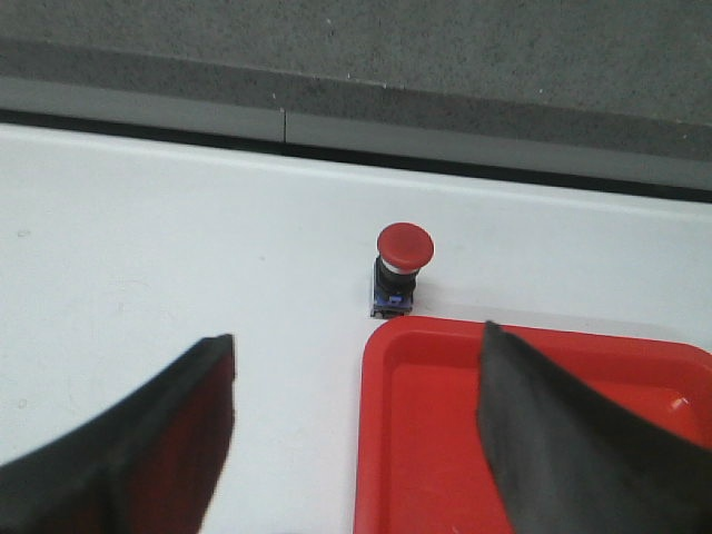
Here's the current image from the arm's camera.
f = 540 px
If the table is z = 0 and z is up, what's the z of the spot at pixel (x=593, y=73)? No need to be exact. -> ~4 in
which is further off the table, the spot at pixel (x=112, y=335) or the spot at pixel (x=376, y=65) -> the spot at pixel (x=376, y=65)
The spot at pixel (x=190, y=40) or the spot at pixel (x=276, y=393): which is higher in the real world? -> the spot at pixel (x=190, y=40)
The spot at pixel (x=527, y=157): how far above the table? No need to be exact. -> ~1 in
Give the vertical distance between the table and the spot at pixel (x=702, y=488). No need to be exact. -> ~12 in
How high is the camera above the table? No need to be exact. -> ~14 in
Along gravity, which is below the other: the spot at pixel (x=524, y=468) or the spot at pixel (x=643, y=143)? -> the spot at pixel (x=643, y=143)
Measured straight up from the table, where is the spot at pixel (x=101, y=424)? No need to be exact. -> ~11 in
